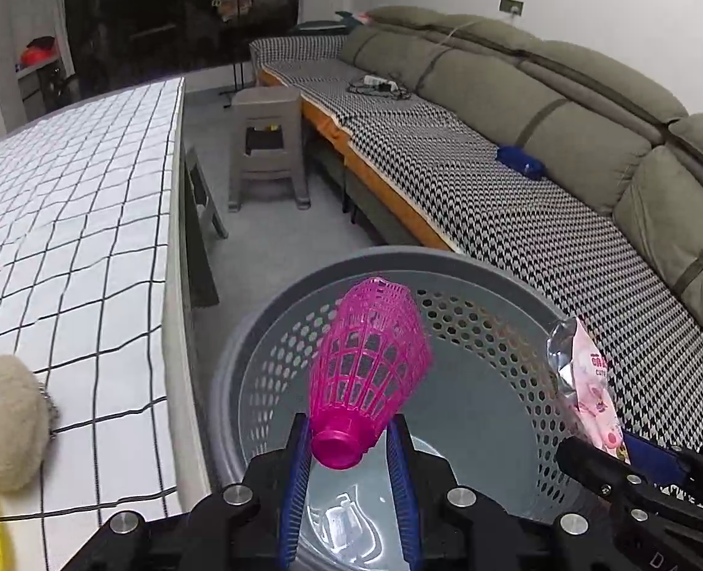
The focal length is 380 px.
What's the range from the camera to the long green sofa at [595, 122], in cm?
101.1
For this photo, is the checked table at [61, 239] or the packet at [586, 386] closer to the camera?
packet
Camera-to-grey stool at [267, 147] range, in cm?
153.0
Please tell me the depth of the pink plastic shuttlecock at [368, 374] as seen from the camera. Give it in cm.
12.0
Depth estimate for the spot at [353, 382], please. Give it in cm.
11.7
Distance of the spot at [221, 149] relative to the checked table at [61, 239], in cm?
206.7
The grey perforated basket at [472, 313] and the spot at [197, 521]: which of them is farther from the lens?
grey perforated basket at [472, 313]
